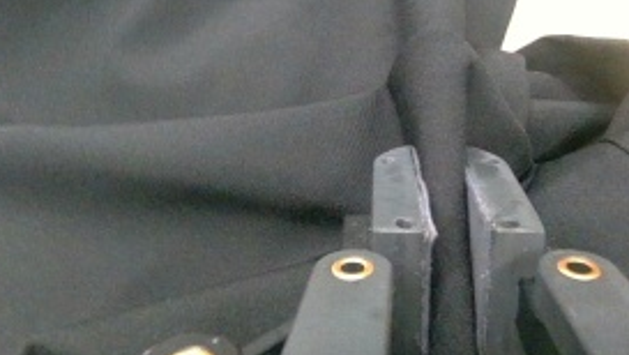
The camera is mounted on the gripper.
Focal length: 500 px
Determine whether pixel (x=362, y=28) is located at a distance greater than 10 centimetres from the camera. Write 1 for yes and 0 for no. 1
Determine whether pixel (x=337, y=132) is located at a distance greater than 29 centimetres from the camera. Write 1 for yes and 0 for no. 0
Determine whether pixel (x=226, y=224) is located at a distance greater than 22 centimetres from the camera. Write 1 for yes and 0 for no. 0
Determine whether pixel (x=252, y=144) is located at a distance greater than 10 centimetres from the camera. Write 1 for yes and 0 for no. 1
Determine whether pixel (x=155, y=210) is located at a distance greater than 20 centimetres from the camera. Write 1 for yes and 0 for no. 0
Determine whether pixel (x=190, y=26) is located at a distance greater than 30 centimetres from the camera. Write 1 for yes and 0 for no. 0
